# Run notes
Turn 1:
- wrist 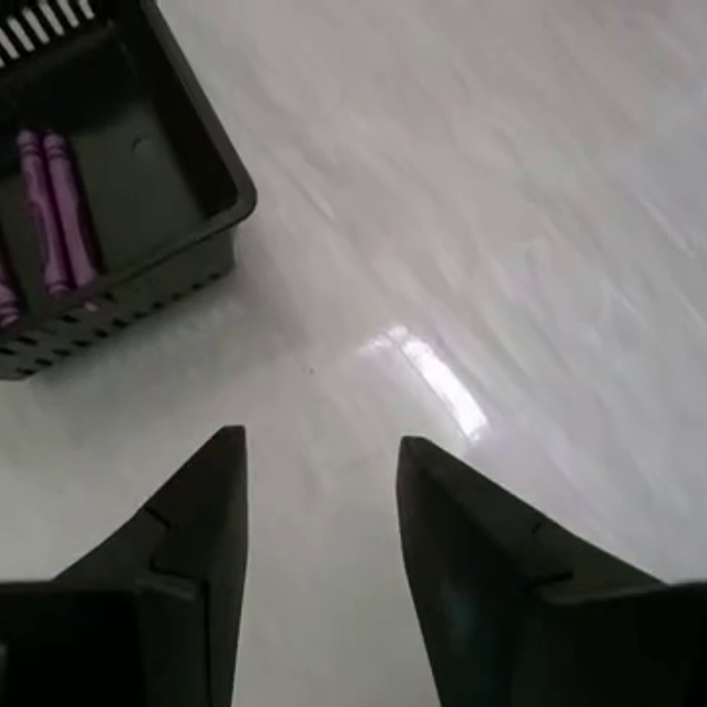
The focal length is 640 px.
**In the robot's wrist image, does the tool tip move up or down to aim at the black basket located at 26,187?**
Seen from the hand camera, aiming at the black basket located at 26,187 calls for a shift up.

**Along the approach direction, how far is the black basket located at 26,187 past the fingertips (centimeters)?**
The forward offset of the black basket located at 26,187 from the gripper's fingertips along the gripper's axis is 15.1 centimeters.

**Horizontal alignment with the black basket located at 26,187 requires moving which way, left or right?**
The side of the gripper that the black basket located at 26,187 is on is the left.

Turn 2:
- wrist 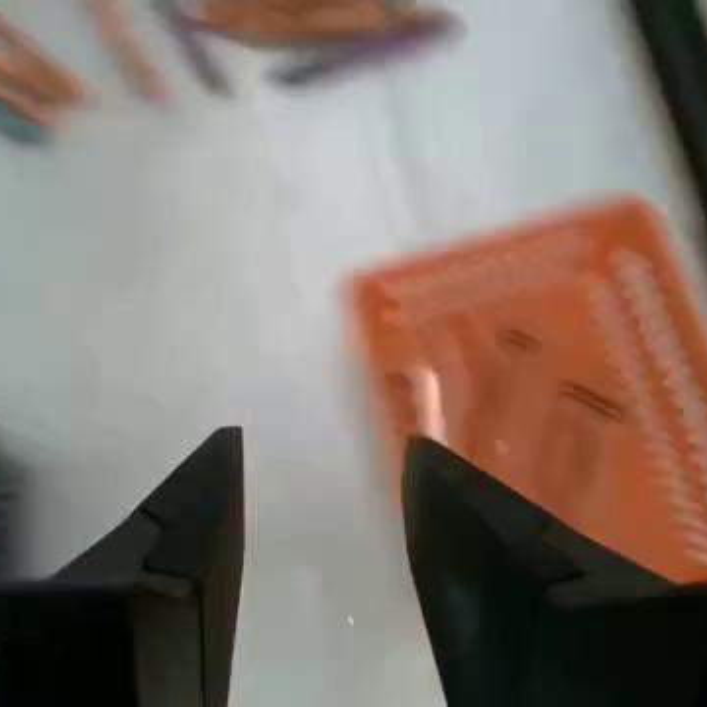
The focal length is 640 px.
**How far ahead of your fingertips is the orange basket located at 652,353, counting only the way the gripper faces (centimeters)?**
Along the tool axis, the orange basket located at 652,353 sits beyond the tool tip by 12.3 centimeters.

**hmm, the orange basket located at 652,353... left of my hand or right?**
Measured against the claw, the orange basket located at 652,353 lies right.

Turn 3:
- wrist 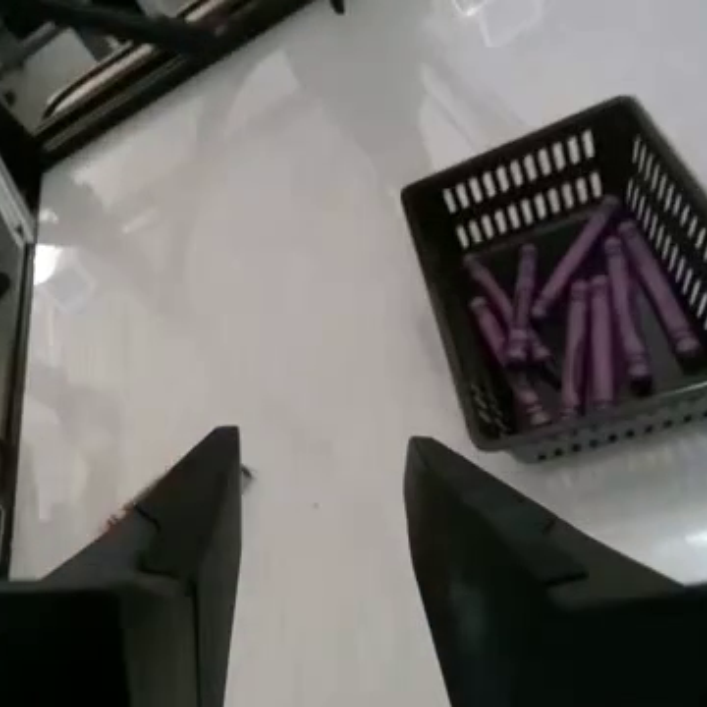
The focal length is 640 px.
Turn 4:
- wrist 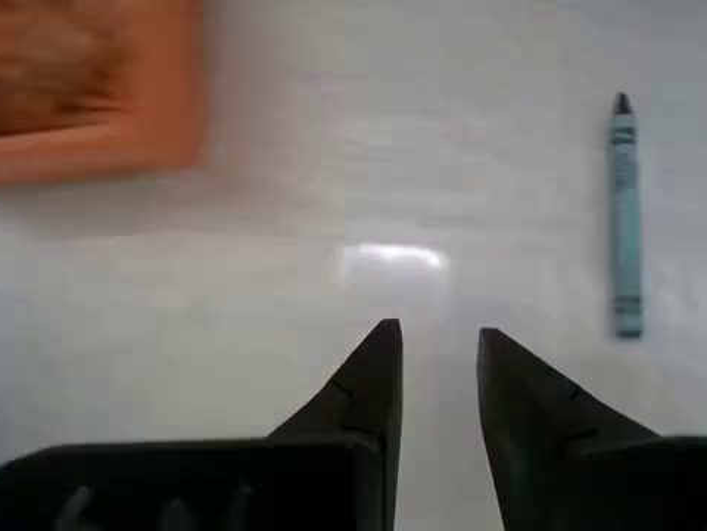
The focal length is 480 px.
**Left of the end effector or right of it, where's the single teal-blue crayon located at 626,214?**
For alignment with the single teal-blue crayon located at 626,214, the direction of travel is right.

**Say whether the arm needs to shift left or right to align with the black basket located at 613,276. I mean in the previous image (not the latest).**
The black basket located at 613,276 is positioned to the gripper's right.

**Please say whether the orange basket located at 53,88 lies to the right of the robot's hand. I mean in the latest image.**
nope

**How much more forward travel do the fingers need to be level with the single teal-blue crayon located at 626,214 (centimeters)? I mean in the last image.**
In the gripper's forward direction, the gap from the tips to the single teal-blue crayon located at 626,214 measures 8.5 centimeters.

